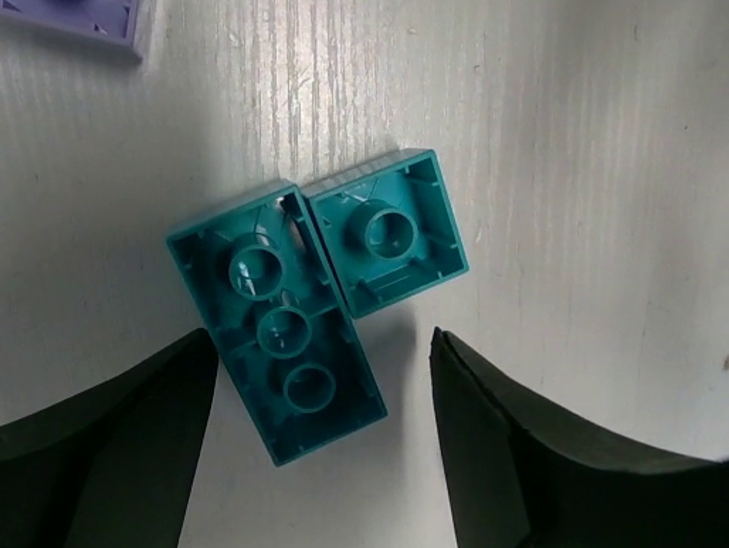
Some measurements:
What's the range from the camera to pixel (212,4)?
Answer:
13.0 centimetres
Is pixel (535,146) set back farther from the camera than pixel (328,239)? Reply YES or NO.
Answer:
YES
As seen in the photo, which lies farther from the camera: pixel (446,322) or pixel (397,12)?
Answer:
pixel (446,322)
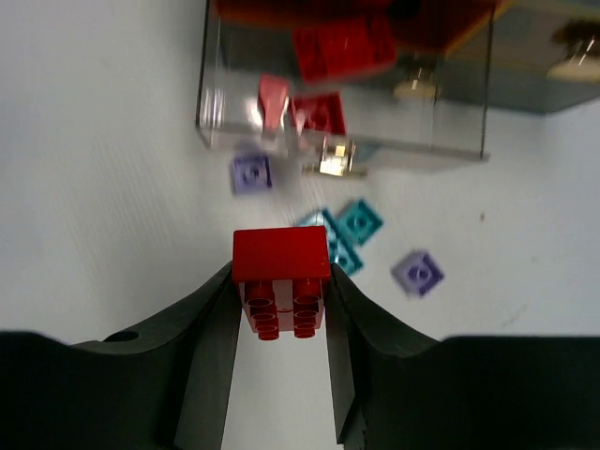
What's the range from the camera to pixel (577,14)?
Answer:
20.7 centimetres
